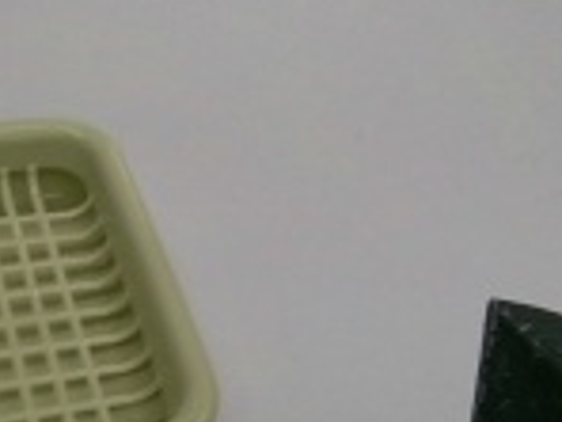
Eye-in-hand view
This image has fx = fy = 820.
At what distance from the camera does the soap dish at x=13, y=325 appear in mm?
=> 202 millimetres.
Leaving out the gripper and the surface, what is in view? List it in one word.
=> Basket
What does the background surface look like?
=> It is a plain, smooth, light grey surface.
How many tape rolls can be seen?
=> None are visible.
